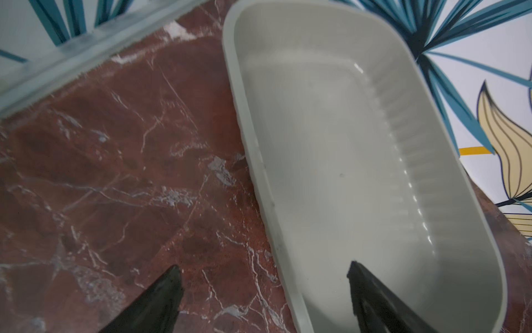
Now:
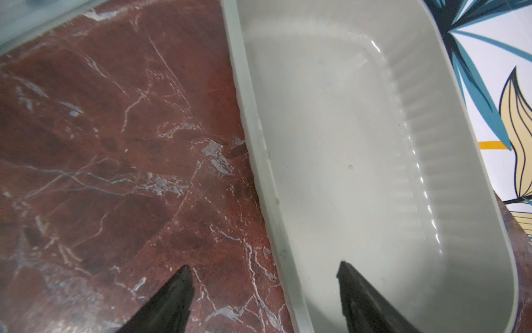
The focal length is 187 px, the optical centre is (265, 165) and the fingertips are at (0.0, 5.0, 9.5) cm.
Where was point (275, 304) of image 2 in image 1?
[277, 303]
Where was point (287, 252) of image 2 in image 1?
[282, 251]
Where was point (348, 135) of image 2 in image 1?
[338, 146]
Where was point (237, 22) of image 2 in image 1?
[235, 56]
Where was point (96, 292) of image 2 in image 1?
[119, 292]
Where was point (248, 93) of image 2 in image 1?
[246, 115]
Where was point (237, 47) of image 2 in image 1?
[236, 77]
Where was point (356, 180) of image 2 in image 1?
[348, 187]
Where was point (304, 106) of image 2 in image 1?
[297, 124]
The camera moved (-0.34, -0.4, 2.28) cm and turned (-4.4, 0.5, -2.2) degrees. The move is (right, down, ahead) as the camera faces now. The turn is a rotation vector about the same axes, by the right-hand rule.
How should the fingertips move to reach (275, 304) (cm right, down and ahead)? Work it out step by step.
Match in image 1: (277, 303)
Lens distortion: small
With the camera's turn undone = (277, 303) rotated by (4.4, -0.5, 2.2) degrees = (270, 282)
Parallax in y = 282 - 304 = -22 px
Pixels from centre = 282 - 165 = 117 px
Depth = (focal length * move down - pixels from centre * move ahead) / parallax = (187 * (-0.4) - 117 * 2.28) / (-22) = (-74.8 - 266.76) / (-22) = -341.56 / (-22) = 15.5 cm
Right of the camera ~ 0.9 cm
Down from the camera ~ 10.8 cm
From the fingertips = (right, down, depth) - fingertips = (0.9, 10.8, 15.5) - (0.0, 5.0, 9.5) = (0.9, 5.8, 6.0) cm
Between the fingers? no
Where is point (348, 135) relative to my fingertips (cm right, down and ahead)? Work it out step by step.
Match in image 1: (338, 146)
Lens distortion: small
With the camera's turn undone = (338, 146) rotated by (4.4, -0.5, 2.2) degrees = (338, 134)
Parallax in x = 338 - 348 = -10 px
Pixels from centre = 338 - 265 = 73 px
Depth = (focal length * move right - pixels from centre * move ahead) / parallax = (187 * (-0.34) - 73 * 2.28) / (-10) = (-63.58 - 166.44) / (-10) = -230.02 / (-10) = 23.0 cm
Right of the camera = (x - centre x) * depth / focal length = (348 - 265) * 23.0 / 187 = 10.2 cm
Down from the camera = (y - centre y) * depth / focal length = (135 - 165) * 23.0 / 187 = -3.7 cm
From the fingertips = (right, down, depth) - fingertips = (10.2, -3.7, 23.0) - (0.0, 5.0, 9.5) = (10.2, -8.7, 13.5) cm
Between the fingers? no
